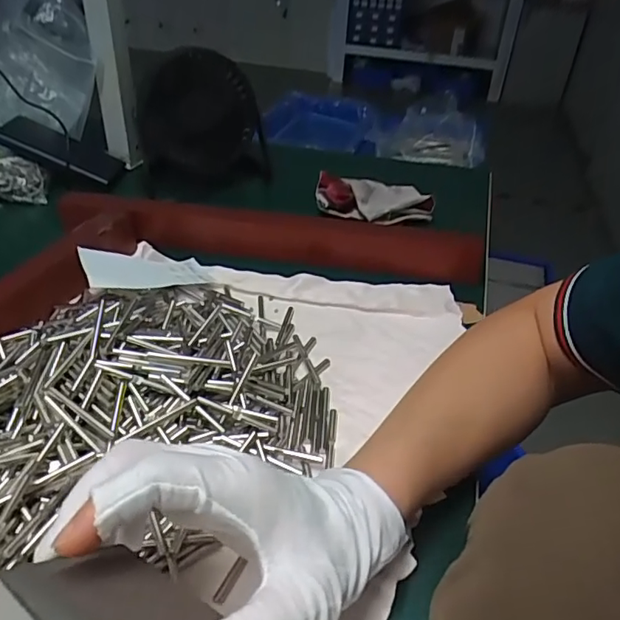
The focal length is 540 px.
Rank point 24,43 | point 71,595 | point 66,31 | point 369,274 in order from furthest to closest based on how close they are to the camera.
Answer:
point 66,31 → point 24,43 → point 369,274 → point 71,595

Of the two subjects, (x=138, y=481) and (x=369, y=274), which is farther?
(x=369, y=274)

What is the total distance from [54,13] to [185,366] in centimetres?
54.7

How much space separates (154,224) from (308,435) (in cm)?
26.4

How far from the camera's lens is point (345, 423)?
346mm

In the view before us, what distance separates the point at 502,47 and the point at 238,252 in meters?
2.241

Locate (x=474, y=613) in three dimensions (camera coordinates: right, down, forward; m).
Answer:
(0.062, 0.114, 0.203)

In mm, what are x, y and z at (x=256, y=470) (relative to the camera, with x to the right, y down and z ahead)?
(-20, 61, 205)

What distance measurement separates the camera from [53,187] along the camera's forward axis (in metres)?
0.590

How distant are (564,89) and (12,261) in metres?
2.309

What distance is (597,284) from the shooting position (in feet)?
0.978

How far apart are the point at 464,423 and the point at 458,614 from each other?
0.107 metres

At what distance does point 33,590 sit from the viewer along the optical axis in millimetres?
171

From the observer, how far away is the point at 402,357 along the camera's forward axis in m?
0.396

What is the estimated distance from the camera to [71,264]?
1.432ft

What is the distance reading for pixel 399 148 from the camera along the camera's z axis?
4.379 ft

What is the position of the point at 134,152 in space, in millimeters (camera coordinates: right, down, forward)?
(-205, -185, 633)

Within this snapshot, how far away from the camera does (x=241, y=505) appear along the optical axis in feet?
0.653

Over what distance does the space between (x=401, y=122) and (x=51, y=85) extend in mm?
891

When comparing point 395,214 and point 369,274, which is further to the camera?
point 395,214

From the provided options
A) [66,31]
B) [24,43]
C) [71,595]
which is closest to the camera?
[71,595]

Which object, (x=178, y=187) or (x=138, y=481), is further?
(x=178, y=187)

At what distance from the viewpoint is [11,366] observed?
1.139 feet
